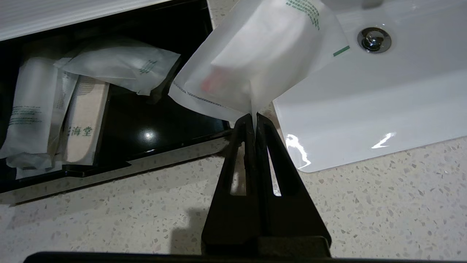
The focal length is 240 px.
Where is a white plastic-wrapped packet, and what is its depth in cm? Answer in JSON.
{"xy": [263, 55], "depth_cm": 12.5}
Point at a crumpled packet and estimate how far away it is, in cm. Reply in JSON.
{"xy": [120, 64], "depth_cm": 22.2}
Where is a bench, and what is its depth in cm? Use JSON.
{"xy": [365, 204], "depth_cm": 19.8}
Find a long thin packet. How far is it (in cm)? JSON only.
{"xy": [30, 110], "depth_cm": 19.4}
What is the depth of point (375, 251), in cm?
18.5
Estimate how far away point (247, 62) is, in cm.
12.6
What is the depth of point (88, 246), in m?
0.203
